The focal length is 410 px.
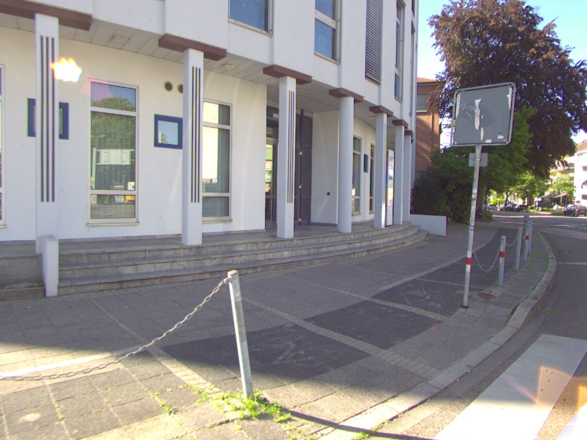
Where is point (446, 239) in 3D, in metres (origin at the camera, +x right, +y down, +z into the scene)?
(5.71, 0.67, 15.56)

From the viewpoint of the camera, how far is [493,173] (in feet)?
75.0

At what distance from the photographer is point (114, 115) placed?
7.84m

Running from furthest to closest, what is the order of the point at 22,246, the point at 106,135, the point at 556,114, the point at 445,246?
the point at 556,114, the point at 445,246, the point at 106,135, the point at 22,246

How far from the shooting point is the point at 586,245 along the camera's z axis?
51.9 ft

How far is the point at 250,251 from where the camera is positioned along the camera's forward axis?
25.4 ft

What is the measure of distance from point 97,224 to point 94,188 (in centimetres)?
69

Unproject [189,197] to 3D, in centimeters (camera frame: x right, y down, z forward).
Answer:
(-191, -41, 733)

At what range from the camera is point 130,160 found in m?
8.06

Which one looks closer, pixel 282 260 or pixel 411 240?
pixel 282 260

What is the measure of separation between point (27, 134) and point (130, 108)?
2046 millimetres

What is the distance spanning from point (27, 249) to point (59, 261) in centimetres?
116

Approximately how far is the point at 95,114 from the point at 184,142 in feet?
6.32

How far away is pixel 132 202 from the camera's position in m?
8.14

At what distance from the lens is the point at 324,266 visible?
27.5ft

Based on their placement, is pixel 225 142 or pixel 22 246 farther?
pixel 225 142

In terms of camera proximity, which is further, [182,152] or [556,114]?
[556,114]

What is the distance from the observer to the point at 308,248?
8.92 meters

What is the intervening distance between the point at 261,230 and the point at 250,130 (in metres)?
2.42

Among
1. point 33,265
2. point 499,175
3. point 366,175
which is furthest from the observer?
point 499,175

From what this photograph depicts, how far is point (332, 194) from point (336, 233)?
3.19 metres

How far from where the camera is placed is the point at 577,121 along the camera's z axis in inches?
1316

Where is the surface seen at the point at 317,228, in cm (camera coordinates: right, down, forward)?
(65, 22, 1139)
